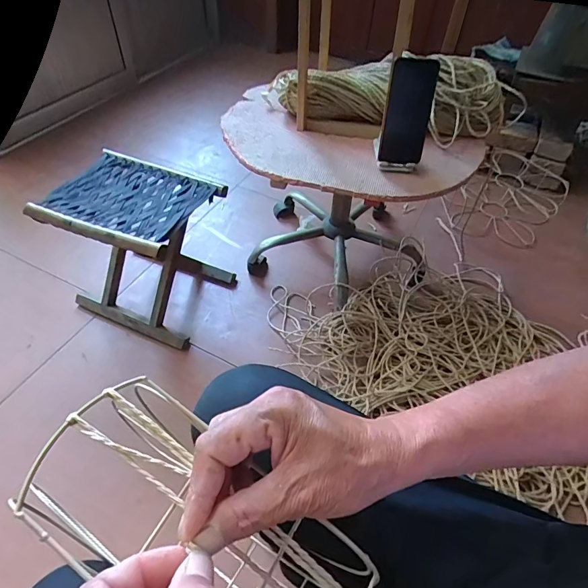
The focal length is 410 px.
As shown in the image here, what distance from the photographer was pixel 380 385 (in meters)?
0.88

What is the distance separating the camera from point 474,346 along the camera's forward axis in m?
0.94

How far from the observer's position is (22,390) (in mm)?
873

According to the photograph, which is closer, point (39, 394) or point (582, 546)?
point (582, 546)

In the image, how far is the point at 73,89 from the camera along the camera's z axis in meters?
1.58

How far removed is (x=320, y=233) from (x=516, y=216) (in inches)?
26.61

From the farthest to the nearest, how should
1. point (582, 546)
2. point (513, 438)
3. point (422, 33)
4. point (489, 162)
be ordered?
point (489, 162), point (422, 33), point (582, 546), point (513, 438)

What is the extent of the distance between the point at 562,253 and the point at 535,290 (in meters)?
0.18

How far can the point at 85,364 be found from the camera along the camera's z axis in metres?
0.90

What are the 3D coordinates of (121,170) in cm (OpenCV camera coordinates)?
(-37.1, -26.6, 88.2)

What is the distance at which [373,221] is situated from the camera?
48.31 inches

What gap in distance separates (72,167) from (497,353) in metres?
1.37

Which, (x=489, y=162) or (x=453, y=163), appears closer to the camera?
(x=453, y=163)

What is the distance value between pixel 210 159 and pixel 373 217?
1.961 feet

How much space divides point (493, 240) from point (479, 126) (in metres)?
0.55

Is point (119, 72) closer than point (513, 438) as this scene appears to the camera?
No

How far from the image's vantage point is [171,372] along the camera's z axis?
90.0cm

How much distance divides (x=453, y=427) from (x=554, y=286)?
1.08m

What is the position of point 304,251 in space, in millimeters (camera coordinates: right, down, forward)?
(29, -116, 1132)

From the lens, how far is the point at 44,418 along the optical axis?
825 millimetres

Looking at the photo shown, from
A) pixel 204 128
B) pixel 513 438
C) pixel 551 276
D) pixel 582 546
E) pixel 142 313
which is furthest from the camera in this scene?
pixel 204 128

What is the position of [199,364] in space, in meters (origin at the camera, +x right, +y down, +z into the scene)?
(-0.213, 0.160, 0.921)

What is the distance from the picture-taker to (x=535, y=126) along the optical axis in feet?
4.34
